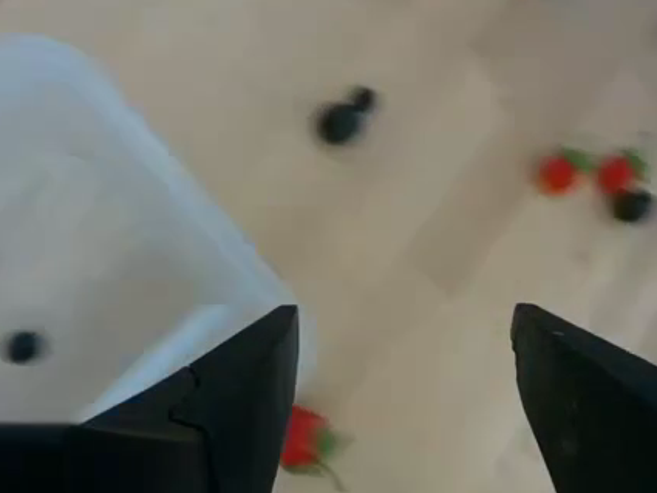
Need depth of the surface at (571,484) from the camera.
About 68 millimeters from the camera.
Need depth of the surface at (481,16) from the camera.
About 332 millimeters from the camera.
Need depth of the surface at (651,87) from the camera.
About 386 millimeters from the camera.
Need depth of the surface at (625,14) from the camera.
About 376 millimeters from the camera.
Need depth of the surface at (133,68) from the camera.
About 260 millimeters from the camera.
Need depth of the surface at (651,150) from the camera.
About 386 millimeters from the camera.
